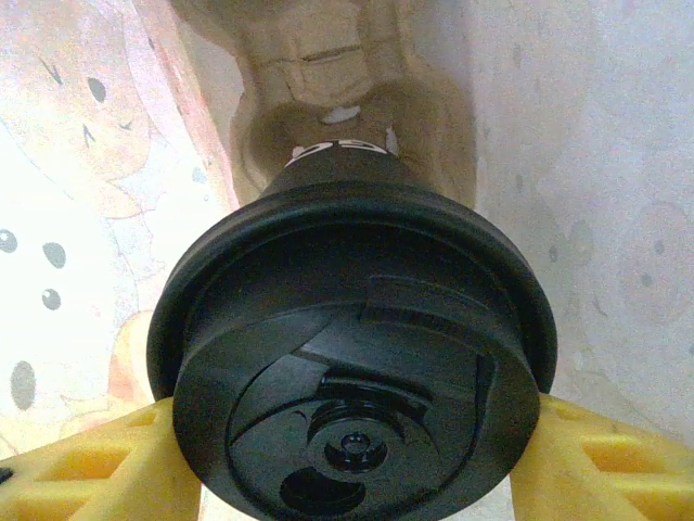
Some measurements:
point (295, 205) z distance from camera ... 7.4 centimetres
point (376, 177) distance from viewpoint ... 10.1 centimetres
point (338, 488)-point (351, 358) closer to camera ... point (351, 358)
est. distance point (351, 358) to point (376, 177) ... 4.8 centimetres
